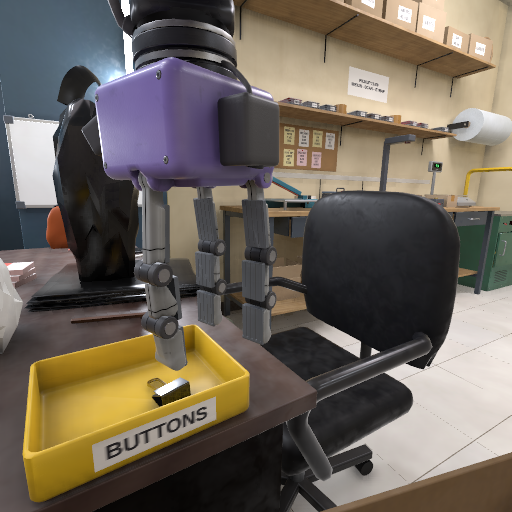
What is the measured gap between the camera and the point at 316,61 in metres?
2.432

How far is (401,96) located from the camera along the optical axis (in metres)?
2.948

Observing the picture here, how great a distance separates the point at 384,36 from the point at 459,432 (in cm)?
274.5

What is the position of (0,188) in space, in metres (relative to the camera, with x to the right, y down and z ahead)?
(-1.383, -0.365, 1.653)

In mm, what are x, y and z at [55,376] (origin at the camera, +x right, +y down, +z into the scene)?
(-213, 128, 324)

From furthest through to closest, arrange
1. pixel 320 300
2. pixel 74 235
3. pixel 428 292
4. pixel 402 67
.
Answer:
1. pixel 402 67
2. pixel 320 300
3. pixel 428 292
4. pixel 74 235

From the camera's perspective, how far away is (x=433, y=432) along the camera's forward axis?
125.1 cm

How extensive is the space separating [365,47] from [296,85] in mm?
806

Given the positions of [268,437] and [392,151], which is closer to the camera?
[268,437]

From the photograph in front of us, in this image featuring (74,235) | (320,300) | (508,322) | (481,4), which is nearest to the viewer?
(74,235)

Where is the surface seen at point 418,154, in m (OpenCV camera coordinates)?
(1.716, -1.072, 3.224)

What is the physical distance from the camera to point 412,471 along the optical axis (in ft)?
3.522

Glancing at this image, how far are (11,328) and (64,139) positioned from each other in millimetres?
335

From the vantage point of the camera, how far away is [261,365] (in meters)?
0.385

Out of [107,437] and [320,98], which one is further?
[320,98]

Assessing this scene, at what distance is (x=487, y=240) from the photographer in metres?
2.887

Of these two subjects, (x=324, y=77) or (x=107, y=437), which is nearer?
(x=107, y=437)

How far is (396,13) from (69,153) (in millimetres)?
2798

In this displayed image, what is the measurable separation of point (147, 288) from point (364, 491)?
1.179m

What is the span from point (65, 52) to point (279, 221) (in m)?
1.251

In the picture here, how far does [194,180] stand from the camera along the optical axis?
0.569 feet

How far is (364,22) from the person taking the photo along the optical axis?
7.338ft

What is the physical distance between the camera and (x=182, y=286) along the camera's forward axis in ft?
2.044
